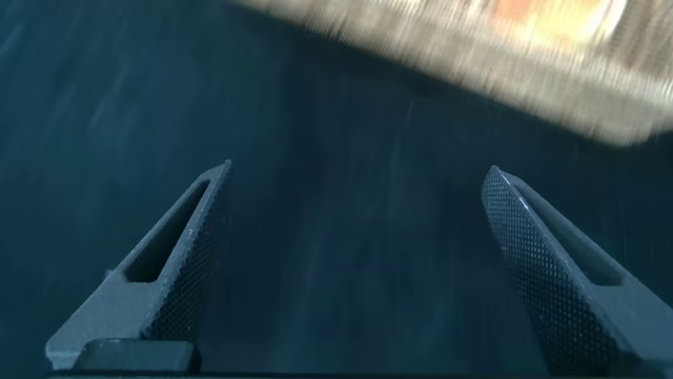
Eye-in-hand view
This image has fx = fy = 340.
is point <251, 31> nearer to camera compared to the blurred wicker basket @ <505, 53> no
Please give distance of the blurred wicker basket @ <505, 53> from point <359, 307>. 215 mm
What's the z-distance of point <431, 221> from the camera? 274 mm
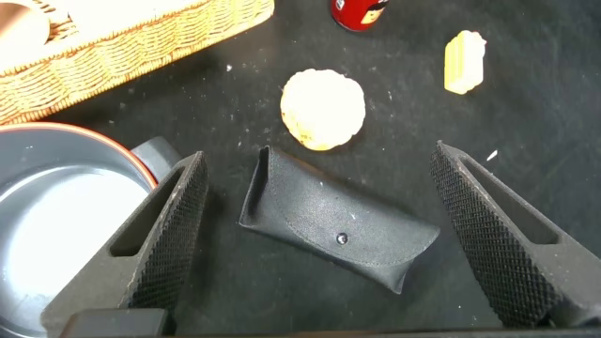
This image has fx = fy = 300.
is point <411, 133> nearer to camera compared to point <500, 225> no
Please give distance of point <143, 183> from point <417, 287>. 263 mm
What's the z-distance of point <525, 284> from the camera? 72 mm
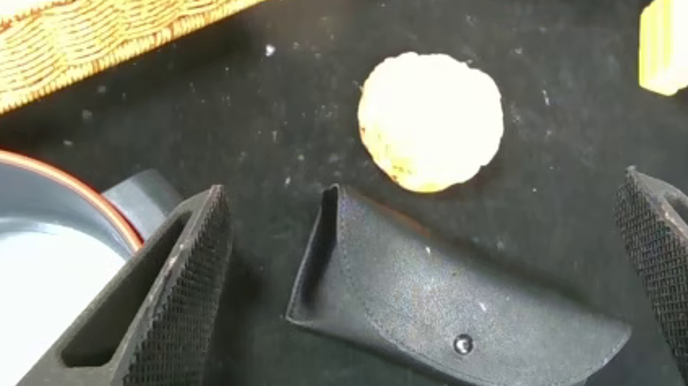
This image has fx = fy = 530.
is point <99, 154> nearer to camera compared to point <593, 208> yes
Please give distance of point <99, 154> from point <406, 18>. 194 mm
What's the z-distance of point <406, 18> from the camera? 331 mm
